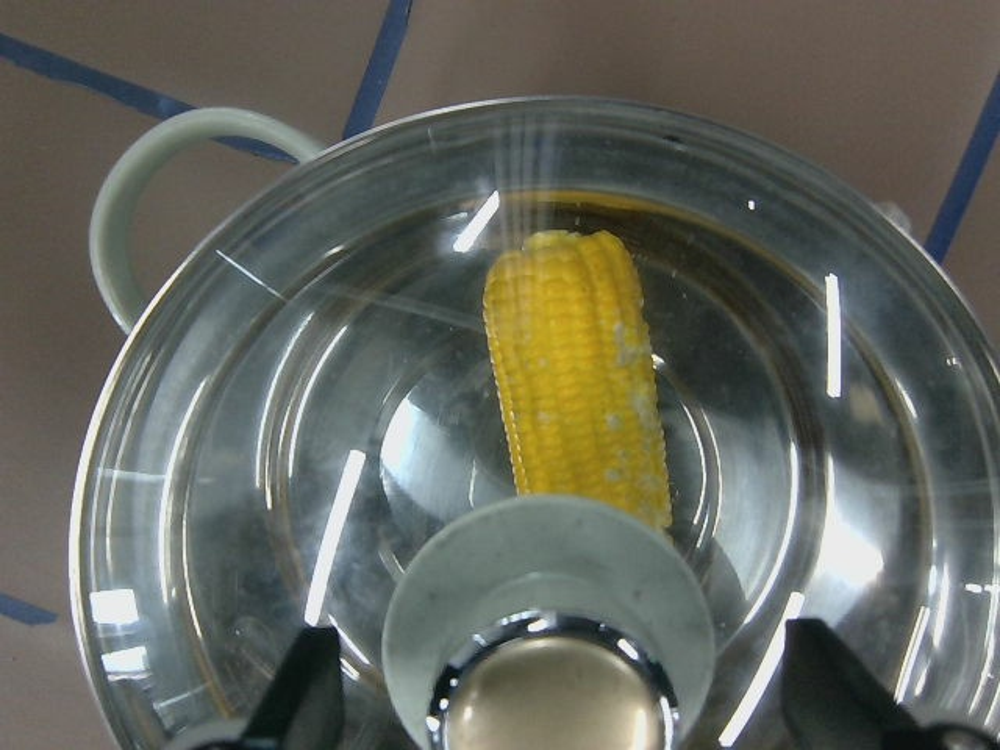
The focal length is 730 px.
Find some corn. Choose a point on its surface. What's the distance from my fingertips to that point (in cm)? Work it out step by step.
Where the fingertips would meet: pixel (556, 636), depth ≈ 16.0 cm
Corn: pixel (567, 335), depth ≈ 21.7 cm
Forward = object depth - fingertip depth = 21.7 - 16.0 = 5.7 cm
Right of the fingertips ≈ 0.8 cm
Down from the fingertips ≈ -7.0 cm
Straight-line distance = √(forward² + right² + down²) = √(5.7² + 0.8² + (-7.0)²) = 9.1 cm
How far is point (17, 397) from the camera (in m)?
0.32
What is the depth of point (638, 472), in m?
0.23
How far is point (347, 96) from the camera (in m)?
0.30
